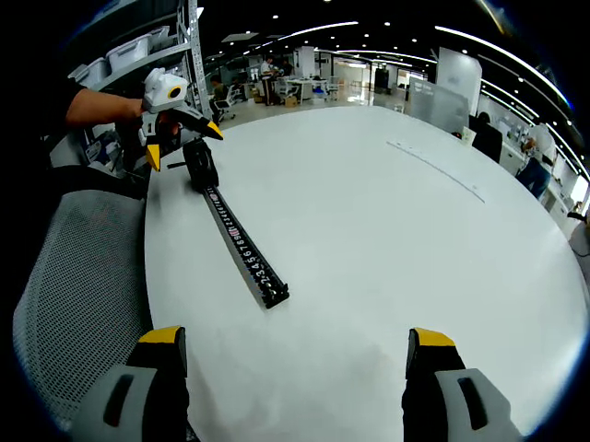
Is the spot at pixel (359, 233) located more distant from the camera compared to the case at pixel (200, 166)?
No.
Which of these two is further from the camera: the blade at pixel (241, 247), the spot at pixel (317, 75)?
The spot at pixel (317, 75).
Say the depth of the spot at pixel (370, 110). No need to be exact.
65 cm.
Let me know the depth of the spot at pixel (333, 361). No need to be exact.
13 cm.
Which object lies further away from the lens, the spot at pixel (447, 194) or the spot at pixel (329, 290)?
The spot at pixel (447, 194).
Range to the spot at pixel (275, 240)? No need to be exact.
22 cm.
